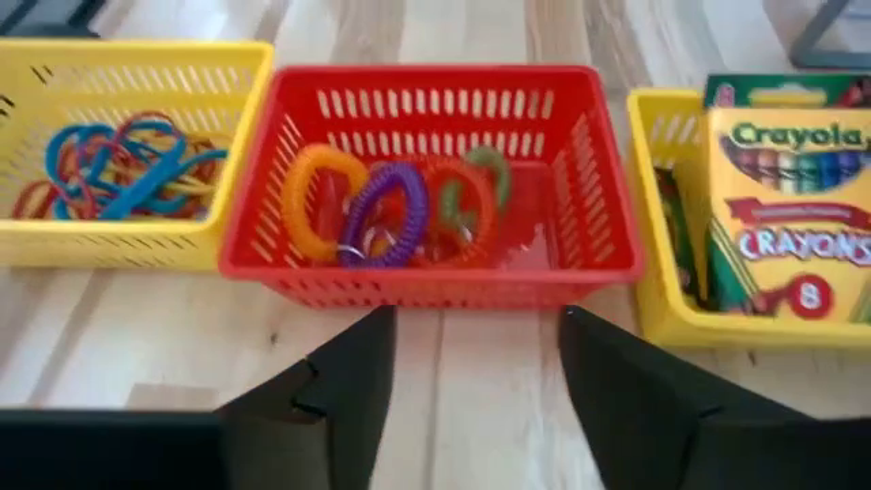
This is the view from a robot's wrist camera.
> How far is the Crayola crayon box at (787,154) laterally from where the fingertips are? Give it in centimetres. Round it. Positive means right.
+14
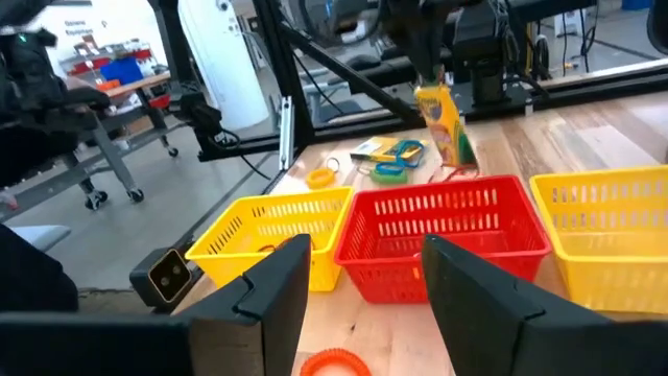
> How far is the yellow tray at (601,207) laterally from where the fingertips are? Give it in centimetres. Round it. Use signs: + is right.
+21
